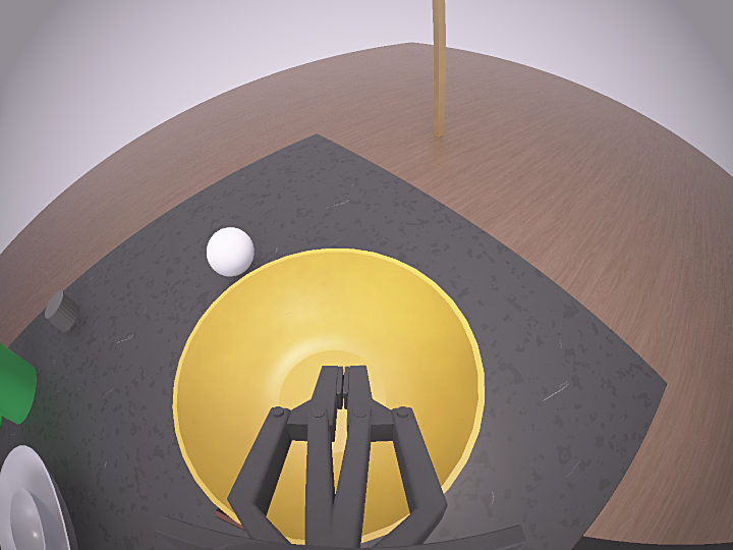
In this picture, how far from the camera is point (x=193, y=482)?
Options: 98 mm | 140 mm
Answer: 140 mm
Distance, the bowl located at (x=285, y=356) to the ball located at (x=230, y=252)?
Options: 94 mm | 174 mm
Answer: 94 mm
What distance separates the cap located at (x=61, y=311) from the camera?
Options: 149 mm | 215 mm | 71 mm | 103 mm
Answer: 215 mm
